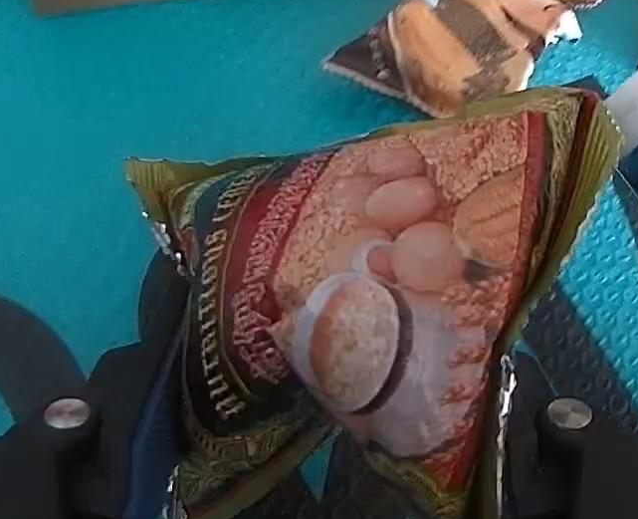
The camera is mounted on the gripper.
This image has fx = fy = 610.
The spot at (301, 30) and the spot at (43, 458) differ in depth, and the closer of them is the spot at (43, 458).
From the lens, the cereal packet at pixel (364, 331) is about 3.2 in away.
The estimated depth of the spot at (161, 115) from the camera is 7.4 in.
The distance from the camera to the spot at (158, 399) is 3.4 in.
Depth-wise, of the spot at (204, 505) and the spot at (622, 61), the nearer is the spot at (204, 505).
The distance separating the cereal packet at pixel (364, 331) and the spot at (158, 399) is roughly 1.3 in.
